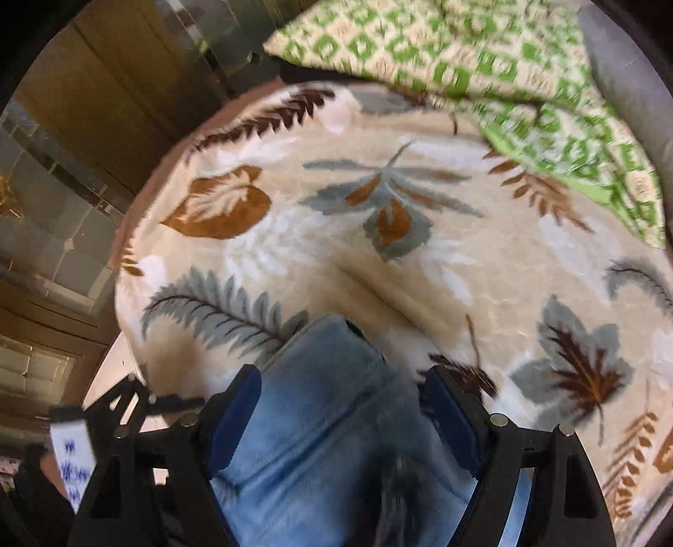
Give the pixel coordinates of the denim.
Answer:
(337, 421)

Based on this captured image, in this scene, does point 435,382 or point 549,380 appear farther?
point 549,380

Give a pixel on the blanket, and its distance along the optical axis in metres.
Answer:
(337, 236), 0.213 metres

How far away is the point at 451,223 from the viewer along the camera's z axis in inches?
7.92

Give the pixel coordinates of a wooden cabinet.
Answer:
(84, 105)

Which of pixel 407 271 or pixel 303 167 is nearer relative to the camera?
pixel 407 271

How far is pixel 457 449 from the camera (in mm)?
74

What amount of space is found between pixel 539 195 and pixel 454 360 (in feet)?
0.639

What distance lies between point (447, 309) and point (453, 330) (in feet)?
0.052

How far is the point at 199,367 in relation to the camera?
0.199 metres

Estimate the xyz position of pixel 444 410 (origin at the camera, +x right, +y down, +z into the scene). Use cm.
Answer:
(4.1, 4.5, 9.0)

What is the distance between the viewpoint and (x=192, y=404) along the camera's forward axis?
0.591 feet

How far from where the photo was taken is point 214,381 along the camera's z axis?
192 mm

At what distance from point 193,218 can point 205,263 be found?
0.066 m

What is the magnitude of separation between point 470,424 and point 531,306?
0.152 meters

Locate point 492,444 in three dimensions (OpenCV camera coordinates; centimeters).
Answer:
(4.9, 4.7, 6.2)

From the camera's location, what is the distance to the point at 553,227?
0.596ft

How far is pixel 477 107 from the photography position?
208 millimetres

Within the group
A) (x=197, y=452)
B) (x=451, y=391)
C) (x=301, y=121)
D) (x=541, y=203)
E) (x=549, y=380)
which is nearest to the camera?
(x=197, y=452)

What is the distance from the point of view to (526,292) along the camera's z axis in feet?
0.566
